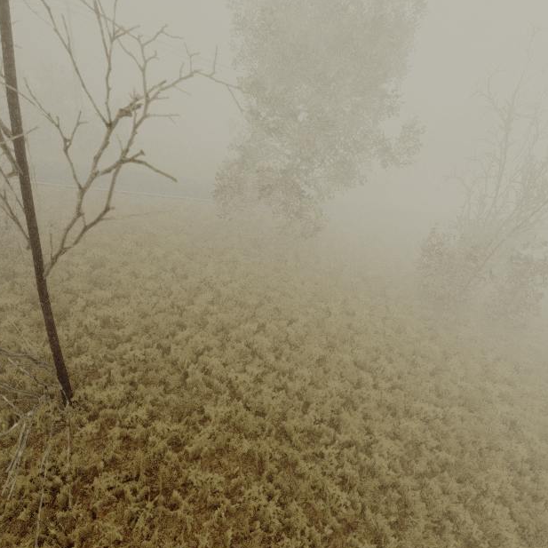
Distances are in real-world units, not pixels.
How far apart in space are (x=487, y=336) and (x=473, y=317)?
4.50 feet

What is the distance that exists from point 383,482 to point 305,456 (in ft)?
6.30

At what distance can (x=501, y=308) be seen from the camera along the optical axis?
14.7m

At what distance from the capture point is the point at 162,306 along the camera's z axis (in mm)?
10434

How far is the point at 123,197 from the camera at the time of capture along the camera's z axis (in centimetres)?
2010

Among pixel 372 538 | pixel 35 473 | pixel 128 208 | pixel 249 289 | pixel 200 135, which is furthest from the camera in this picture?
pixel 200 135

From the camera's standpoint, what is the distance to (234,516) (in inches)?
226

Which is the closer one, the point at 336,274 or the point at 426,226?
the point at 336,274

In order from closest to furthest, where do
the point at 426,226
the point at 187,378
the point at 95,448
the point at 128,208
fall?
the point at 95,448, the point at 187,378, the point at 128,208, the point at 426,226

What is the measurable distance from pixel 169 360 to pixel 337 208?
84.4 ft

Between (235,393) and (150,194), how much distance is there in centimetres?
1856

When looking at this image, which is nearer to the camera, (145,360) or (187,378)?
(187,378)

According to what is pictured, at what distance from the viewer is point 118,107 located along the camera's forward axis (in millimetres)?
29966

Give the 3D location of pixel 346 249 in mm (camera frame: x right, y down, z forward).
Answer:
(4985, -1698, 19524)

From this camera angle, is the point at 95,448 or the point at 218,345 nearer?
the point at 95,448

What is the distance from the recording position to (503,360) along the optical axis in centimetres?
1222

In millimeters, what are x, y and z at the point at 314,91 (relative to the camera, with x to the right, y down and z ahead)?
(1783, -7954, 12501)

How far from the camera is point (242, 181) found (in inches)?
652
